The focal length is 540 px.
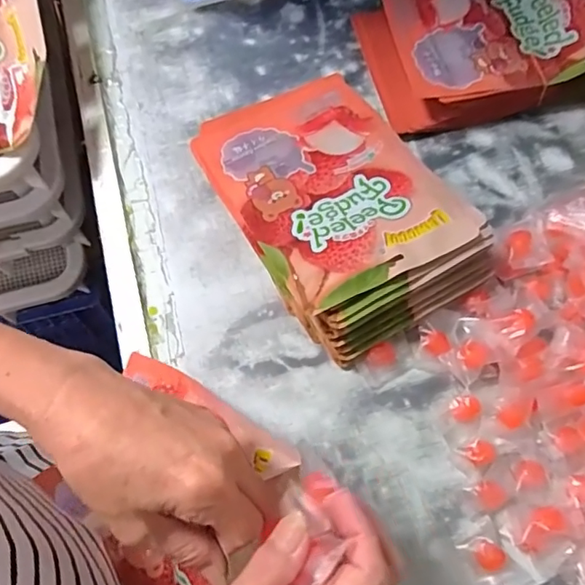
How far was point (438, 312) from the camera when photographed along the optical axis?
17.79 inches

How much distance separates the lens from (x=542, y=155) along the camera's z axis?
1.767ft

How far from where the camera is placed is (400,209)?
1.475 ft

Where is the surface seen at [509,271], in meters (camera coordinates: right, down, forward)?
(0.184, -0.017, 0.464)

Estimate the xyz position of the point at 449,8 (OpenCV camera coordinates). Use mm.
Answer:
(154, -277, 559)

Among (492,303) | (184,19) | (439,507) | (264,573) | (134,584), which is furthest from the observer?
(184,19)

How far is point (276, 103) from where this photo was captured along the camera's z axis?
543 mm

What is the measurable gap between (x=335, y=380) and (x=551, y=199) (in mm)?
243

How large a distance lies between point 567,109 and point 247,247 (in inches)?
13.78

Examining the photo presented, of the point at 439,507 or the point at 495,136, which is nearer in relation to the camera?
the point at 439,507

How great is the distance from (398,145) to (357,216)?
90 mm

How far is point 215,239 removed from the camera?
498mm

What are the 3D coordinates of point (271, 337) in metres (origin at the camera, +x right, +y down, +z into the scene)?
(-0.018, 0.040, 0.459)

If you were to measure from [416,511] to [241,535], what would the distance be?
7.96 inches

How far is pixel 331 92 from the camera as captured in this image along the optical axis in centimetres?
53.1

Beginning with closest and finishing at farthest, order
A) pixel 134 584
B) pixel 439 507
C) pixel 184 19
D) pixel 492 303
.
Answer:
pixel 134 584 → pixel 439 507 → pixel 492 303 → pixel 184 19

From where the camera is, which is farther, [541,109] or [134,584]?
[541,109]

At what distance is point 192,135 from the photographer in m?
0.540

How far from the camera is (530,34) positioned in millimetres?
552

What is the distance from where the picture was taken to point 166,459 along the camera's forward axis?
237 millimetres

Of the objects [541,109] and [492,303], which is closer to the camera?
[492,303]

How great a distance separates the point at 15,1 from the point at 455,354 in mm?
517

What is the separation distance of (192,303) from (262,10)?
358mm
